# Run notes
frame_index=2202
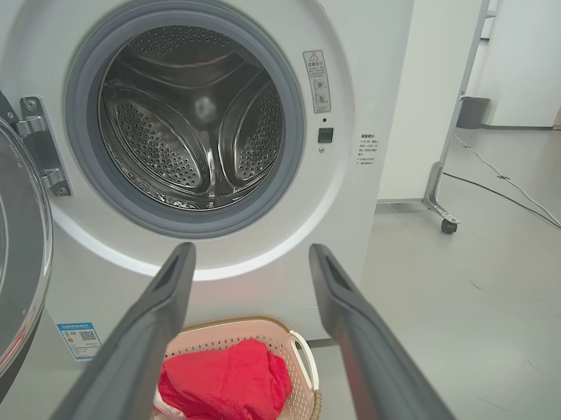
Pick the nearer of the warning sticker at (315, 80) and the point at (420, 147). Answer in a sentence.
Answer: The warning sticker at (315, 80) sits closer.
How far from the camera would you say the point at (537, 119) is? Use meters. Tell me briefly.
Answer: Around 2.78 metres.
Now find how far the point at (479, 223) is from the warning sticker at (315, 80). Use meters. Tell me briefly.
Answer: Around 1.28 metres.
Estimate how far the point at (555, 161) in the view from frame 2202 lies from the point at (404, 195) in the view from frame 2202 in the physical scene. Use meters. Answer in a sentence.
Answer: The distance is about 1.69 metres.
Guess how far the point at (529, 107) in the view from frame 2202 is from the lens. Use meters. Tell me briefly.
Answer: Around 2.72 metres.
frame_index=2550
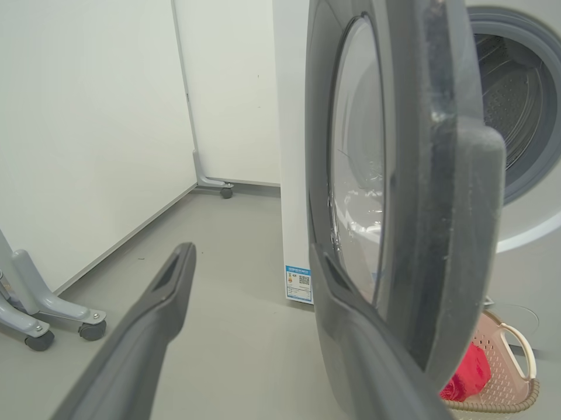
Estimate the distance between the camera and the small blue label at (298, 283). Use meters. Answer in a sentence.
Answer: It's about 0.70 metres away.
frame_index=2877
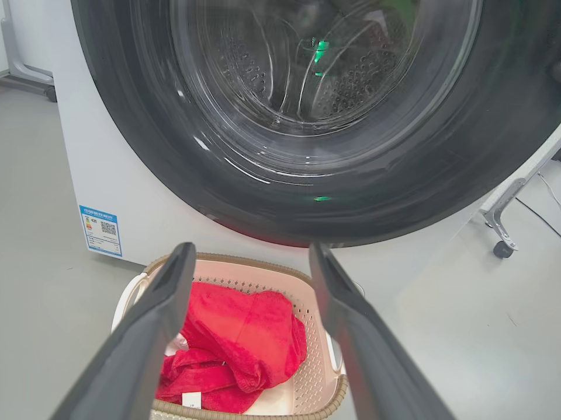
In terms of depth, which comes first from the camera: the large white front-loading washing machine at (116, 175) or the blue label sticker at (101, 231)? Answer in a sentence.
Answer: The nearer one is the large white front-loading washing machine.
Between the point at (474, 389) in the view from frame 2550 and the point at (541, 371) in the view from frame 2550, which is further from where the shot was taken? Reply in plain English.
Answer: The point at (541, 371) in the view from frame 2550, by depth.
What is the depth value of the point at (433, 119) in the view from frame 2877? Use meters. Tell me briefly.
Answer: Depth: 0.31 metres.
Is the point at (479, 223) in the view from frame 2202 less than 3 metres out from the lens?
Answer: yes
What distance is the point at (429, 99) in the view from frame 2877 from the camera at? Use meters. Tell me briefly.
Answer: Close to 0.33 metres.
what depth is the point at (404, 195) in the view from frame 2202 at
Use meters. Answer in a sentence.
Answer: I'd estimate 1.19 metres.
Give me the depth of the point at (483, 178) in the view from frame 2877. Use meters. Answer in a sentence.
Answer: I'd estimate 0.32 metres.
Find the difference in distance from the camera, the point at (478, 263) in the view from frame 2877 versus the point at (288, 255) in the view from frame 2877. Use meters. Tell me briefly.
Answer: Just about 0.60 metres.
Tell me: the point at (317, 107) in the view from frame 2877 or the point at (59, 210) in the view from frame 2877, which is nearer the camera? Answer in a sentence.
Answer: The point at (317, 107) in the view from frame 2877 is nearer the lens.
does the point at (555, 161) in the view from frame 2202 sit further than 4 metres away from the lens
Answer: no
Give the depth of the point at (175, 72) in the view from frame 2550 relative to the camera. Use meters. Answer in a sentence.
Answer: The point at (175, 72) in the view from frame 2550 sits about 1.06 metres away.
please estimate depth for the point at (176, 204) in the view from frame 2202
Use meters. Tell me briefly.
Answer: 0.47 metres from the camera.
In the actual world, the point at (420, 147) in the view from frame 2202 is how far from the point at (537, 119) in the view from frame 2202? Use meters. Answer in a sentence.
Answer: That's roughly 2.61 metres.
